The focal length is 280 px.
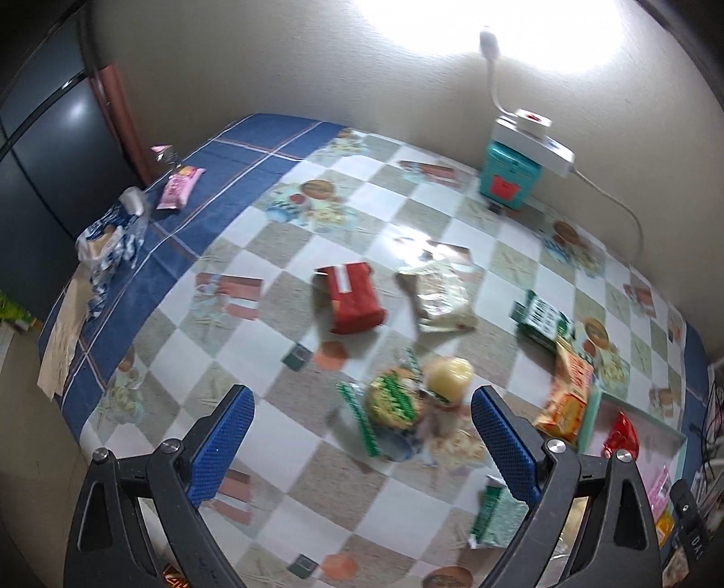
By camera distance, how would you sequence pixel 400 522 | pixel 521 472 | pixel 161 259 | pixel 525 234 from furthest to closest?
pixel 525 234 → pixel 161 259 → pixel 400 522 → pixel 521 472

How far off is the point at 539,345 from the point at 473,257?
131 millimetres

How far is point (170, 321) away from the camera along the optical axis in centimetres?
26.5

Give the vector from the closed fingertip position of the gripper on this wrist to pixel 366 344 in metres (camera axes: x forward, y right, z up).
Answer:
(0.131, 0.005, 0.003)

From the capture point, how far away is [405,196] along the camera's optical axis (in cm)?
35.8

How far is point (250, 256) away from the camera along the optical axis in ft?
1.006

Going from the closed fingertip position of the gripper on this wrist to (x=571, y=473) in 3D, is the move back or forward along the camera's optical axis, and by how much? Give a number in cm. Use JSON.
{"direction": "back", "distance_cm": 8.0}

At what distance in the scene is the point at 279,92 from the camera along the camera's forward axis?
439mm

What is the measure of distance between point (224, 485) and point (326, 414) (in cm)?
12.1

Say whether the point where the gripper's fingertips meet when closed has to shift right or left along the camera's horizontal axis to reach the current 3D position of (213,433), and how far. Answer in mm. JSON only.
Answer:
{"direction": "left", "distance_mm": 48}

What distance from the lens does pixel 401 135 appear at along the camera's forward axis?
1.388 ft

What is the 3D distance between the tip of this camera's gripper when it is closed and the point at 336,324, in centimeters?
12.2

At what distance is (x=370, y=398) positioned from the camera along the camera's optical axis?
217 millimetres

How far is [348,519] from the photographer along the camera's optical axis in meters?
0.187

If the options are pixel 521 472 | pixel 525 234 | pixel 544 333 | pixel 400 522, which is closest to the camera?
pixel 521 472

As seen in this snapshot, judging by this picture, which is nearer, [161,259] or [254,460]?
[254,460]

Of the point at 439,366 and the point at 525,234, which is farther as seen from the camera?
the point at 525,234

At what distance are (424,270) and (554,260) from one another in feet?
0.694

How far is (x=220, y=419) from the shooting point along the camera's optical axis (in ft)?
0.272

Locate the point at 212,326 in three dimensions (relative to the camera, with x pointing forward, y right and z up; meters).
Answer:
(0.264, -0.157, -0.017)

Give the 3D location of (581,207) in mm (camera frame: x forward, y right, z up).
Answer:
(331, 367, 172)

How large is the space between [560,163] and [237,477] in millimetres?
505

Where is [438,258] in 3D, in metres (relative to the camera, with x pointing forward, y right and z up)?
(0.309, 0.090, 0.061)

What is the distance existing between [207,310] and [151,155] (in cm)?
132.4

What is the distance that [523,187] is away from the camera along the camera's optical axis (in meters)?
0.315

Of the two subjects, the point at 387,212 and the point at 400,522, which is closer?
the point at 400,522

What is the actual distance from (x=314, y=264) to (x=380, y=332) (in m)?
0.107
